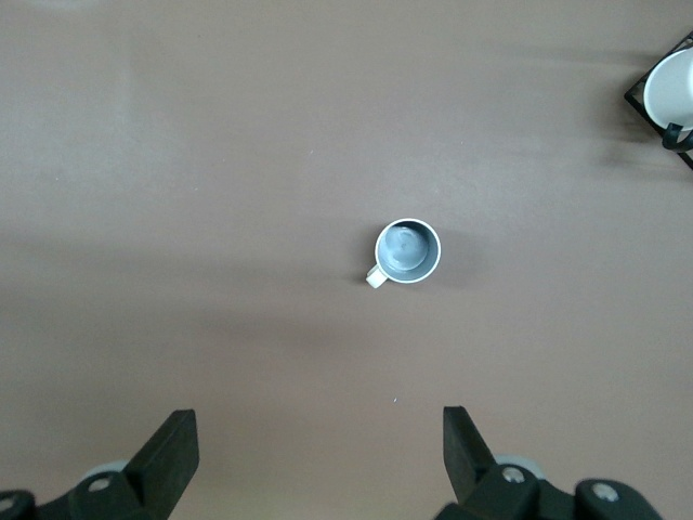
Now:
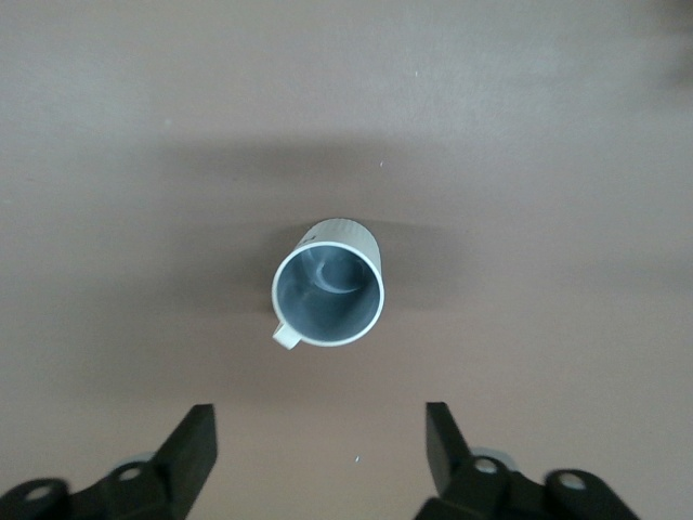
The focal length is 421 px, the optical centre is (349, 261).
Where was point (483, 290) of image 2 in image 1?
[492, 278]
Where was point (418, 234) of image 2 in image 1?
[454, 236]
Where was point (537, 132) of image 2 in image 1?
[529, 182]
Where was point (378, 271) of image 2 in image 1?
[438, 239]
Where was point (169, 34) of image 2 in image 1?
[323, 104]
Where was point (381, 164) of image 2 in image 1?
[436, 191]
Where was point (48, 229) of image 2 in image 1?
[215, 209]
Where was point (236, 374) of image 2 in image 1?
[319, 324]
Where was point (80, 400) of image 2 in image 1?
[199, 335]
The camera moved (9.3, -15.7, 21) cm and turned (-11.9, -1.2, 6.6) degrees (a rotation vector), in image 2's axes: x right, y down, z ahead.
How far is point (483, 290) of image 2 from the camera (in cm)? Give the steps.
Same point in image 1: (492, 278)
Lens distortion: small
Without the rotation = (492, 278) rotated by (11.9, 1.2, -6.6) degrees = (500, 172)
Shift in y = 172 - 290 = -118 px
Pixels from centre = 172 - 261 = -89 px
Depth = (focal length * move down - pixels from centre * move ahead) / shift = (421 * (-15.7) - (-89) * 21) / (-118) = (-6609.7 - (-1869)) / (-118) = -4740.7 / (-118) = 40.2 cm
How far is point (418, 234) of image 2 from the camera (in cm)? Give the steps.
Same point in image 1: (454, 236)
Lens distortion: small
Without the rotation = (454, 236) rotated by (11.9, 1.2, -6.6) degrees = (459, 132)
Shift in y = 132 - 234 = -102 px
Pixels from centre = 132 - 261 = -129 px
Depth = (focal length * move down - pixels from centre * move ahead) / shift = (421 * (-15.7) - (-129) * 21) / (-102) = (-6609.7 - (-2709)) / (-102) = -3900.7 / (-102) = 38.2 cm
